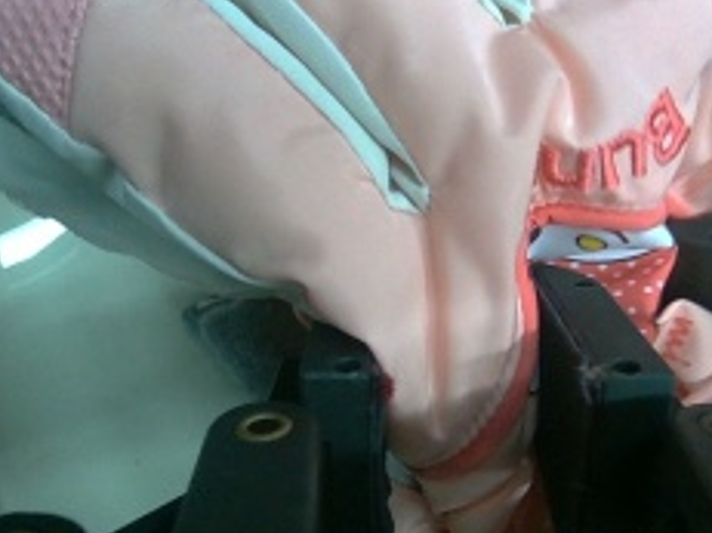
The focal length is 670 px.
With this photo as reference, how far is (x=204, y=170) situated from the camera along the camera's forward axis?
0.236 ft

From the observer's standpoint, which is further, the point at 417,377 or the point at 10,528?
the point at 417,377

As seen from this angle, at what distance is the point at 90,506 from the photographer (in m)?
0.152

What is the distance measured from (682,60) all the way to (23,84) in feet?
0.257

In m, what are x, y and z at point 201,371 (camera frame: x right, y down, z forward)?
(-0.038, 0.026, 0.166)

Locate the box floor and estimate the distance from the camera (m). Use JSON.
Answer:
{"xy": [78, 371], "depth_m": 0.159}

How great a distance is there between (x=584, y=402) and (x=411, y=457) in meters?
0.027

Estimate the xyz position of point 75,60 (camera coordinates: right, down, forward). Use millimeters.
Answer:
(-28, -21, 70)

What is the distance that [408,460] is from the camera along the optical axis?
0.090 metres

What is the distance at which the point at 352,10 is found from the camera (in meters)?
0.071

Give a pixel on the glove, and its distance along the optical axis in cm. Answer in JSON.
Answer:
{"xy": [359, 130], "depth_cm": 7.6}

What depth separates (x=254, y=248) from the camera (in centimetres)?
7.5

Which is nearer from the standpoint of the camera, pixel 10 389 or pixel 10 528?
pixel 10 528

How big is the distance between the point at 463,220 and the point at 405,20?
0.023 metres

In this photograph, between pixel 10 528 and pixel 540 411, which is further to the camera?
pixel 540 411

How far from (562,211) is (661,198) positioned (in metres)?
0.016

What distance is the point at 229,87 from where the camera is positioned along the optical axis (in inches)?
2.77

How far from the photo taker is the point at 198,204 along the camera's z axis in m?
0.074

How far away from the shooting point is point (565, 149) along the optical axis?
8.3 cm
